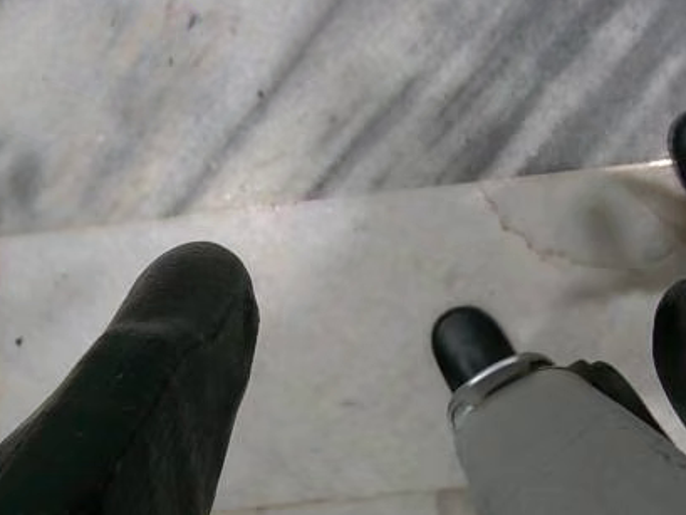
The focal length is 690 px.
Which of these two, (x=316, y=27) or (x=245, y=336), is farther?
(x=316, y=27)

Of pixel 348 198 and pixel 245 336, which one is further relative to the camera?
pixel 348 198

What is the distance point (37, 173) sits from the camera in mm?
644

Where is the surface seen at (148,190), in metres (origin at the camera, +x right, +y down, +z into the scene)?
(-0.172, -0.060, 0.636)

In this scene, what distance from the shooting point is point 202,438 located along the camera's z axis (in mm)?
80

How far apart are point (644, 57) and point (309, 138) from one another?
1.008 ft

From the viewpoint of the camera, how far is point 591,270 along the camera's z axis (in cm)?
60.2

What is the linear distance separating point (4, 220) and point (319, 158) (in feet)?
0.946

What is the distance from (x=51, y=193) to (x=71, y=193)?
0.059 ft

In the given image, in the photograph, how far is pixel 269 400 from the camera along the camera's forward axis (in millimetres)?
636

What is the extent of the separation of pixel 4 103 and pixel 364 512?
1.613 feet

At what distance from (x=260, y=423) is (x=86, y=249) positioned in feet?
0.730

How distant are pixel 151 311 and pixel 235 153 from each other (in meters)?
0.557

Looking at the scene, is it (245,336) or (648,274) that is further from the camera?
(648,274)

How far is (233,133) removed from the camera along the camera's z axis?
626 millimetres

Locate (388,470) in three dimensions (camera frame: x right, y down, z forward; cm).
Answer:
(4.3, 19.9, 63.2)

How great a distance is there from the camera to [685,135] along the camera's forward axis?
1.876 feet

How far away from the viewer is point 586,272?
1.976 feet

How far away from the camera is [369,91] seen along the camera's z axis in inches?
24.05

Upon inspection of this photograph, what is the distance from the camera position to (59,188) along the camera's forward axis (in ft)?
2.110

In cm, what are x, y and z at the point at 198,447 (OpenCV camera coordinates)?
(-1.6, 2.1, 7.9)
